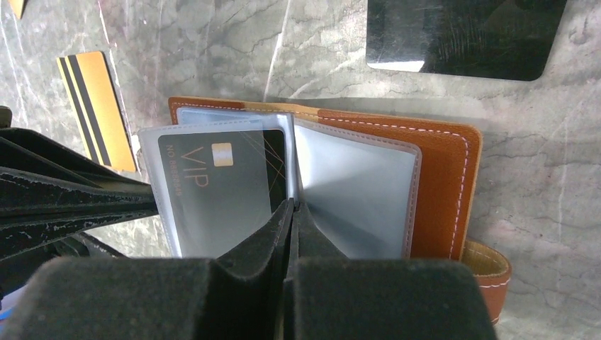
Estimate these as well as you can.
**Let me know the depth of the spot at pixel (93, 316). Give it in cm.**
Looks like 2.9 cm.

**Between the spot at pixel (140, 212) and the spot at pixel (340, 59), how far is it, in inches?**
4.8 in or so.

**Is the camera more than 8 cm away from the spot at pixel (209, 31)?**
yes

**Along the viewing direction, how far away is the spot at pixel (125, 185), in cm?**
15.9 cm, roughly.

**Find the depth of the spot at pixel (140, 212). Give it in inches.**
That's 6.1 in.

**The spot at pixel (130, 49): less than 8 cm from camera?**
no

